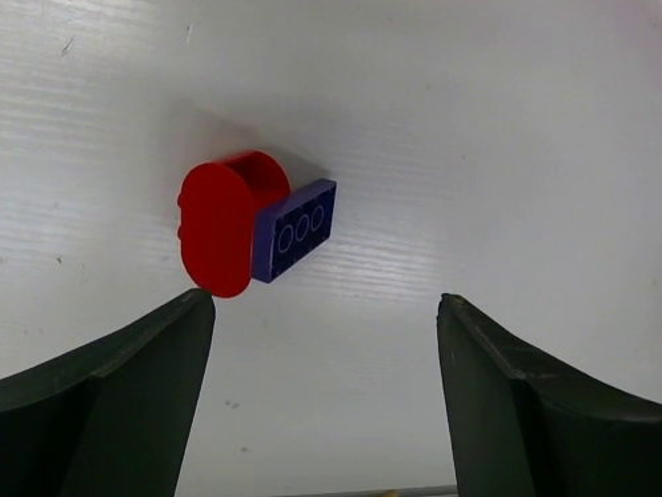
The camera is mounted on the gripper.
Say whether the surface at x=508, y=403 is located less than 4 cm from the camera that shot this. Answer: No
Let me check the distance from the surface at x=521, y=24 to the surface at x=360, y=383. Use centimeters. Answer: 23.0 cm
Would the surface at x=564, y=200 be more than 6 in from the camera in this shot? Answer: Yes
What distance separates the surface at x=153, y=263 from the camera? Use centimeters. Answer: 26.7 cm
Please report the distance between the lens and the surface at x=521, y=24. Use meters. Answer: 0.262 m
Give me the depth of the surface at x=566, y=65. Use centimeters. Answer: 27.8 cm
